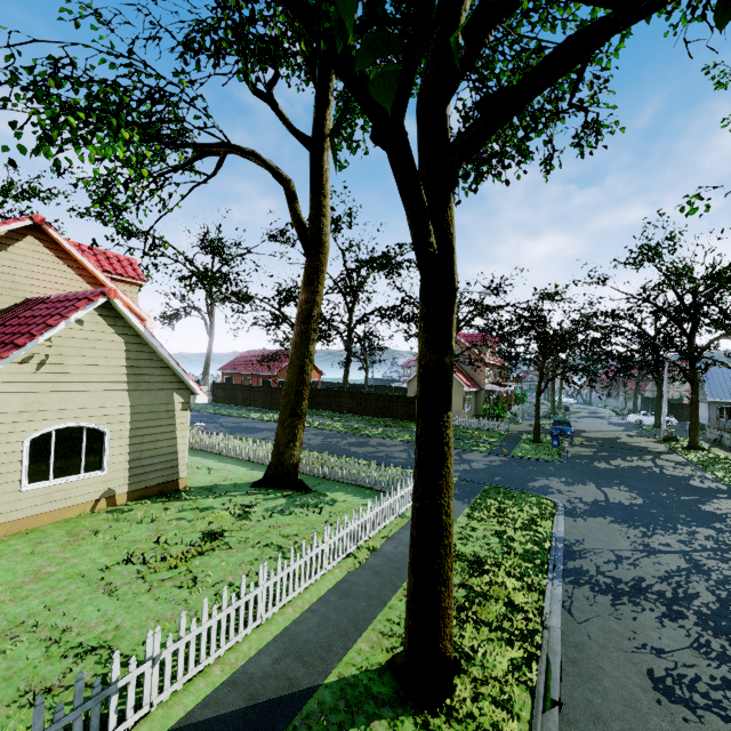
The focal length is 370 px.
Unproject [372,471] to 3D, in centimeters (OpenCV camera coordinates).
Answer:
(30, 422, 1459)

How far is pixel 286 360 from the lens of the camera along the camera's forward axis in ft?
161

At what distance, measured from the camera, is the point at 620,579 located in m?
8.95

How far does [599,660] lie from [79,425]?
1333 centimetres

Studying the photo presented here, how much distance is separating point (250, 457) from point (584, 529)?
14.1m

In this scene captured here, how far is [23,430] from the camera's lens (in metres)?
9.38

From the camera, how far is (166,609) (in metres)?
6.79

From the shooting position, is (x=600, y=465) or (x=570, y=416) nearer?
(x=600, y=465)

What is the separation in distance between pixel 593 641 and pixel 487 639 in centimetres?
203

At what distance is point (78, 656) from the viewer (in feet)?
18.5

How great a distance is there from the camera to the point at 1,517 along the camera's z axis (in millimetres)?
9078

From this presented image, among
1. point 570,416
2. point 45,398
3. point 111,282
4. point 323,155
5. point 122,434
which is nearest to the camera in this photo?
point 45,398

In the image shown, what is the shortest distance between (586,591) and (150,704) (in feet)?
28.6

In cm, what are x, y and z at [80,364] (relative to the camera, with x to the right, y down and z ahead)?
(-815, -2, 1045)

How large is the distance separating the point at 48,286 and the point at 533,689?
18432 mm

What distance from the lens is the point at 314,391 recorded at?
1567 inches

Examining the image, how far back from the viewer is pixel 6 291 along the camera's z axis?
12703 millimetres

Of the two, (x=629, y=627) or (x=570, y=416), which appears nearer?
(x=629, y=627)

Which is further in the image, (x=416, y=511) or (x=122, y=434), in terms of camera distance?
(x=122, y=434)

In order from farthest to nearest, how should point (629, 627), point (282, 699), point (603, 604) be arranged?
point (603, 604) → point (629, 627) → point (282, 699)

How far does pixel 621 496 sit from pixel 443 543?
46.5ft

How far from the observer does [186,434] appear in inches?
528

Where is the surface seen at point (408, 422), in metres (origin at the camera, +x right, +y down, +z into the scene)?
(3.90, 5.14, 33.25)
